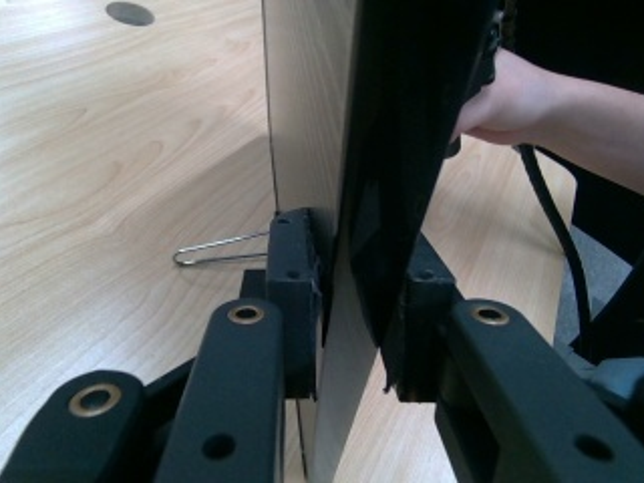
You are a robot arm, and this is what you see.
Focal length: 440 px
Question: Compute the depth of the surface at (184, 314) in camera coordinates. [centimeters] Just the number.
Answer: 26

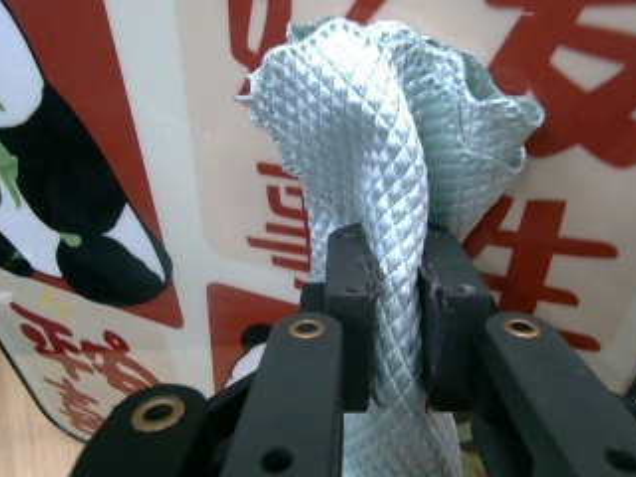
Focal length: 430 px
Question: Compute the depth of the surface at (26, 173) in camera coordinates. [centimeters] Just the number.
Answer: 16

